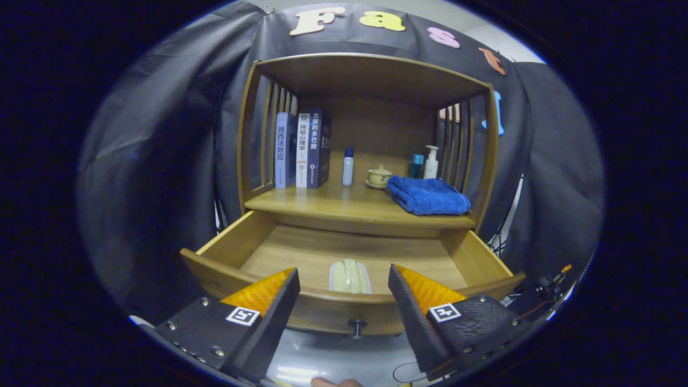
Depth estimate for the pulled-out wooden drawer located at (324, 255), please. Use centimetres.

~38.3 centimetres

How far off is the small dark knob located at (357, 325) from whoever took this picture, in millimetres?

~163 millimetres

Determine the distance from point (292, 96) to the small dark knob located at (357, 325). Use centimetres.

~71.5 centimetres

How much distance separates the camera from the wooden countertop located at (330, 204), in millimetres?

~394 millimetres

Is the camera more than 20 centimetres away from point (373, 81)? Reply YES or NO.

YES

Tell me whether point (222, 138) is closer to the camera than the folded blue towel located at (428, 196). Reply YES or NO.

NO

